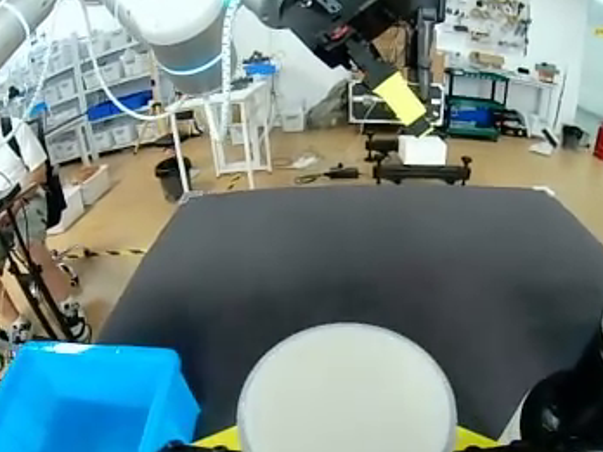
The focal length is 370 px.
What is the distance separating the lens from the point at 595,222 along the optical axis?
6.376 feet

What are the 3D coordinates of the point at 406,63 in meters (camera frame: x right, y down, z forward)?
(0.661, -1.142, 2.272)

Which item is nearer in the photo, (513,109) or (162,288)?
(162,288)

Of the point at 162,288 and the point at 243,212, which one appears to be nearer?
the point at 162,288

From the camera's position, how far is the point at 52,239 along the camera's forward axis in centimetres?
233.5

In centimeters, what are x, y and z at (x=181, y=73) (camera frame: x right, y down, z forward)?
(-15.7, -19.6, 42.1)

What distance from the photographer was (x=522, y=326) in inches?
12.22

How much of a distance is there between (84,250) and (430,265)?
2255mm

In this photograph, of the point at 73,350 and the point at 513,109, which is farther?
the point at 513,109

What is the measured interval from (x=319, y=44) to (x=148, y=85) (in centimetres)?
439.6

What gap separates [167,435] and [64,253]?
94.52 inches

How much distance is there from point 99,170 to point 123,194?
0.376 meters

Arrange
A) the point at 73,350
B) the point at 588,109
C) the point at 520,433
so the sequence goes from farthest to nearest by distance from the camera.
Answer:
the point at 588,109, the point at 73,350, the point at 520,433

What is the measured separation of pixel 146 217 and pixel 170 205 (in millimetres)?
200

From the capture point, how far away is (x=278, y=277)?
418 millimetres

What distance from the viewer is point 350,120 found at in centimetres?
355.4

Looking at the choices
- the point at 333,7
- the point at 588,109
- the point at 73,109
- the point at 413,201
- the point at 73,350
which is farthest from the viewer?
the point at 73,109

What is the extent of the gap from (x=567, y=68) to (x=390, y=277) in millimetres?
4920

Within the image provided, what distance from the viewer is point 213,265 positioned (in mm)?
449

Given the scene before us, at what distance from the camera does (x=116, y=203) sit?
2.695 m

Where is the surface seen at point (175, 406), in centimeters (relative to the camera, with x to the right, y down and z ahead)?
(-9.0, 11.6, 21.7)

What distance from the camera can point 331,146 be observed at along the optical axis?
10.914 feet

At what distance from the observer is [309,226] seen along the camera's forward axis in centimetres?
51.5
